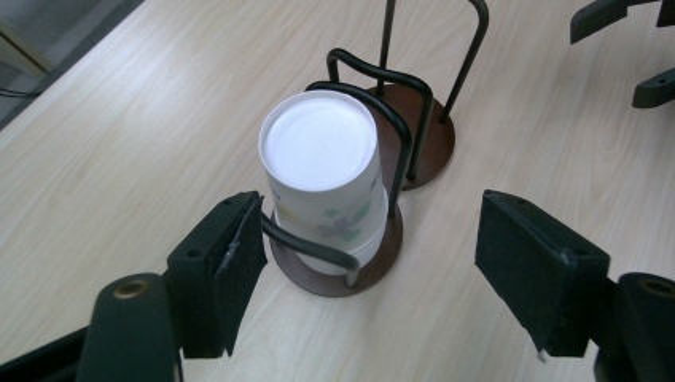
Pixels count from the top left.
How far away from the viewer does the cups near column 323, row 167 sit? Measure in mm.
About 161 mm.
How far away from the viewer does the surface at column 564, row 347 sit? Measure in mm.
About 71 mm.
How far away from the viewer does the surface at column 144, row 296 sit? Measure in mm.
About 62 mm.
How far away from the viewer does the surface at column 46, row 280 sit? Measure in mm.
About 282 mm.
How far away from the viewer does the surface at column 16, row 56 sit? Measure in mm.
About 1161 mm.
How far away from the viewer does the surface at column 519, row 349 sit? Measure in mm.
About 244 mm.
